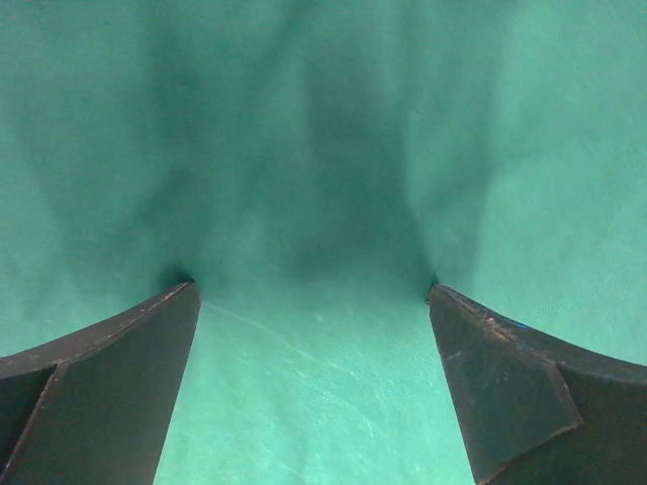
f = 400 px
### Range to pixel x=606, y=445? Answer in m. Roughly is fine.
0.06 meters

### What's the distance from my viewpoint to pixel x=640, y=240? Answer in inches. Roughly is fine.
6 inches

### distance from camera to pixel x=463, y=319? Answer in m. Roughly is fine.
0.12 meters

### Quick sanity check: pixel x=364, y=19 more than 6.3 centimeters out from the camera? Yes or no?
yes

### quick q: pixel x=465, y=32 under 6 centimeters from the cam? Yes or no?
no

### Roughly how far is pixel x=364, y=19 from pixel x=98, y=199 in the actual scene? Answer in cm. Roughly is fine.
11 centimeters

